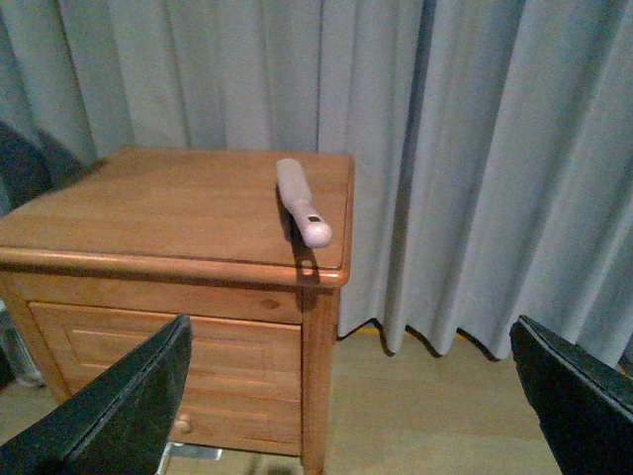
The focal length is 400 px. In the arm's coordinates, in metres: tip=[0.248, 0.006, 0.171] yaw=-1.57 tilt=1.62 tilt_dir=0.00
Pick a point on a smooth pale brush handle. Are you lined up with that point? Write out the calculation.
Smooth pale brush handle: pixel (295, 193)
Where the gripper would land if lowered vertically: below the image
Offset right in the image ≈ -0.035 m
Offset up in the image ≈ 0.343 m
Image right, in the arm's axes = (cos(yaw), sin(yaw)) = (cos(-1.57), sin(-1.57)) = (0.001, -1.000)
Image up, in the arm's axes = (-sin(yaw), cos(yaw)) = (1.000, 0.001)
Move = offset right * image right + offset up * image up = -0.035 * (0.001, -1.000) + 0.343 * (1.000, 0.001) = (0.343, 0.035) m
Goal = tip + move = (0.248, 0.006) + (0.343, 0.035) = (0.591, 0.041) m
Distance to move = sqrt(0.343^2 + 0.035^2) = 0.345 m
Lined up (within 0.02 m)? 0.345 >= 0.02, so no
